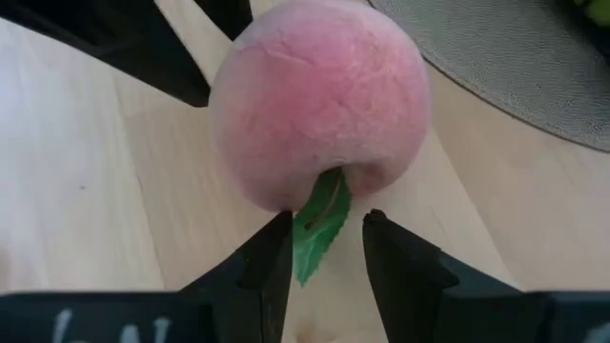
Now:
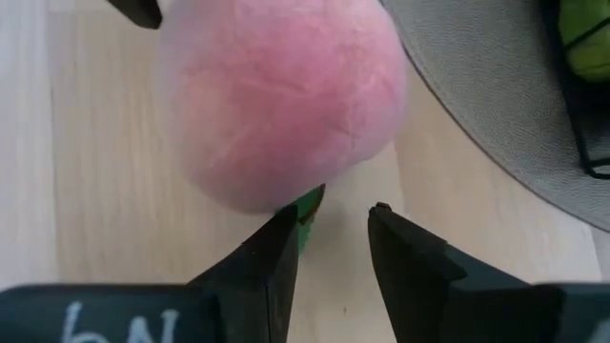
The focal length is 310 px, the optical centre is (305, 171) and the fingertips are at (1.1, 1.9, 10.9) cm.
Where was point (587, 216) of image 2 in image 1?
out of view
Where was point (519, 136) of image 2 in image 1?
[565, 101]
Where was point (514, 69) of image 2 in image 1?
[536, 42]
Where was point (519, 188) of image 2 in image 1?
[587, 152]
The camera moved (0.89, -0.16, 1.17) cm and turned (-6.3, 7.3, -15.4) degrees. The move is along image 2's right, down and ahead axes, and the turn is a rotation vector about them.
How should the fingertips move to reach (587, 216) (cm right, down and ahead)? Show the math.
Same point in image 1: out of view, so can't triangulate
Depth ≈ 14.7 cm
Right of the camera ≈ 13.6 cm
Down from the camera ≈ 2.2 cm
From the fingertips = (right, down, depth) − fingertips = (13.6, 2.2, 14.7) − (1.1, 1.9, 10.9) = (12.5, 0.3, 3.8) cm
Is that point where the fingertips would close? no
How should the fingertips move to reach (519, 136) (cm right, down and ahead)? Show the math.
Same point in image 1: (565, 101)
Lens distortion: small
Corrected for the turn = (565, 101) rotated by (6.3, -7.3, 15.4) degrees = (520, 135)
Shift in x = 520 − 519 = 1 px, too small to triangulate
Depth ≈ 14.8 cm
Right of the camera ≈ 10.4 cm
Down from the camera ≈ -1.7 cm
From the fingertips = (right, down, depth) − fingertips = (10.4, -1.7, 14.8) − (1.1, 1.9, 10.9) = (9.3, -3.6, 3.9) cm
Is that point where the fingertips would close? no
